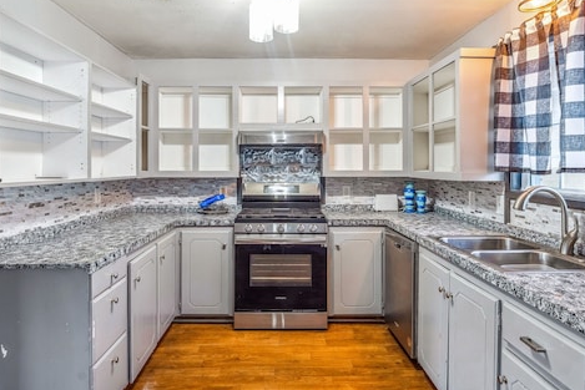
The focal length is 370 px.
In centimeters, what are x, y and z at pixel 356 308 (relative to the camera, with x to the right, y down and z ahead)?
(52, 94, 317)

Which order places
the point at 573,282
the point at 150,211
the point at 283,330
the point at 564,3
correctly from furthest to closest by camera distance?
the point at 150,211 → the point at 283,330 → the point at 564,3 → the point at 573,282

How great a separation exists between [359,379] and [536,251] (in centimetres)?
129

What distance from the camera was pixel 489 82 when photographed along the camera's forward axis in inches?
94.4

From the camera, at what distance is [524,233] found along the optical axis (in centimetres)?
227

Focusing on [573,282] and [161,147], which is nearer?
[573,282]

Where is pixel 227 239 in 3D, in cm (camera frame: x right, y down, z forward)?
(-55, 37, 310)

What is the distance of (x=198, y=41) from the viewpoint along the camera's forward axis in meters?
3.04

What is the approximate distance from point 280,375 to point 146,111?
2461 mm

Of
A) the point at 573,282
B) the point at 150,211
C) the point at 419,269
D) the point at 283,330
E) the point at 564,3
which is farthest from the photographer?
the point at 150,211

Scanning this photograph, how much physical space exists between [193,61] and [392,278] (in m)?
2.73

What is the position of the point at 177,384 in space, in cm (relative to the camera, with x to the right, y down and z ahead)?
(-71, 116, 232)

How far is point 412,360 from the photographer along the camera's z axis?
8.62 feet

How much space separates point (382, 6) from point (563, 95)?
1220 millimetres

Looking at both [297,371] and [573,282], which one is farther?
[297,371]

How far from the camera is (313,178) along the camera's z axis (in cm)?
359

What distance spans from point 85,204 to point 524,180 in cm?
316

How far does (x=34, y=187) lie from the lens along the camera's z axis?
2.21 metres

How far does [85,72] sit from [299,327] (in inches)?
95.7

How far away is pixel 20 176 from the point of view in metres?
2.04

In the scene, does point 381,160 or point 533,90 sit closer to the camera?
point 533,90

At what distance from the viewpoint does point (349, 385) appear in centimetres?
236

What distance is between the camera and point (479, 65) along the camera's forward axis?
2384 mm
